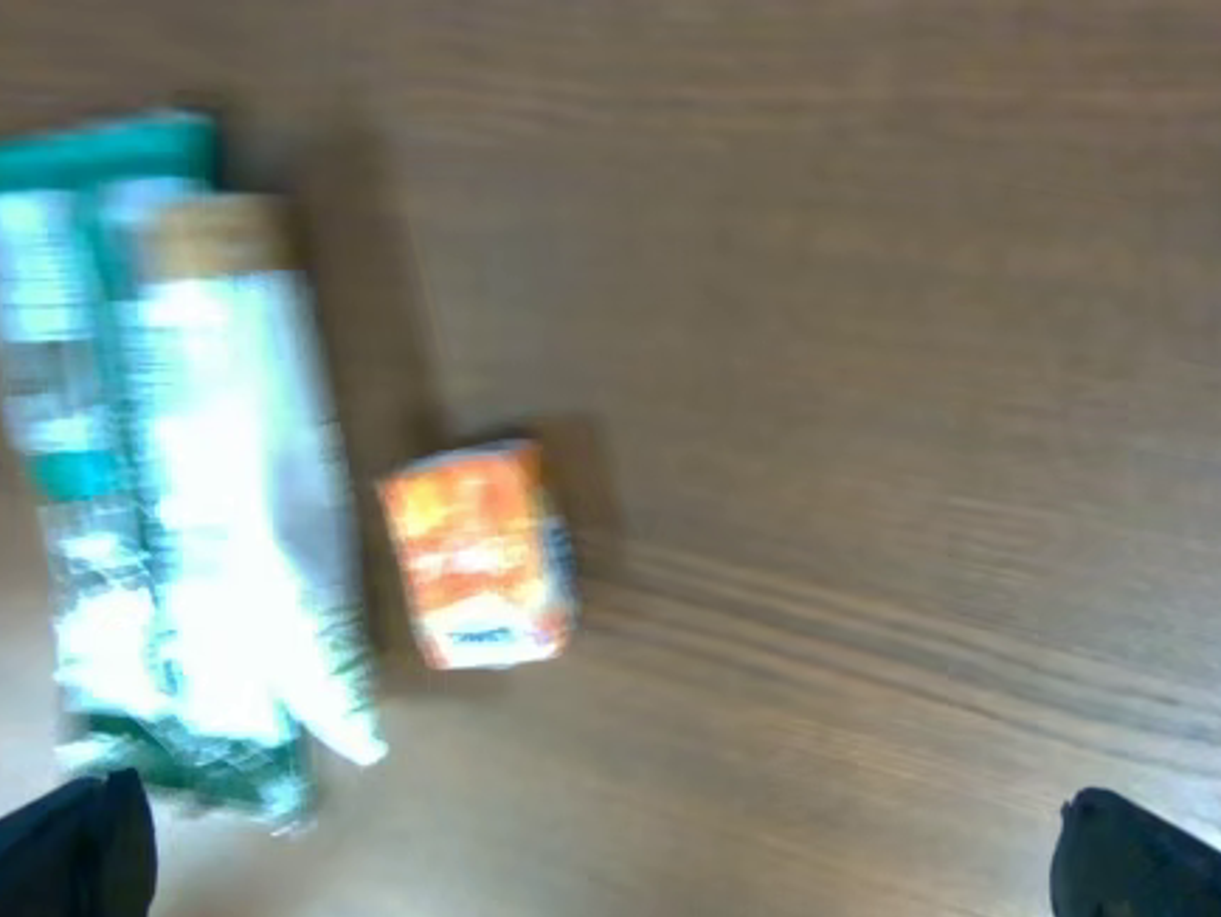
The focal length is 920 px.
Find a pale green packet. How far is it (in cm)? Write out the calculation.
Pixel: (66, 192)
Endpoints: (79, 127), (176, 790)
Span in the image = sqrt((176 - 79)^2 + (790 - 127)^2) = 670 px
True span: about 30.9 cm
Depth = focal length * true span / span in the image = 920 * 30.9 / 670 = 42.4 cm
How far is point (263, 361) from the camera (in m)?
0.331
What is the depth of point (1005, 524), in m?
0.271
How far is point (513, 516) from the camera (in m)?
0.318
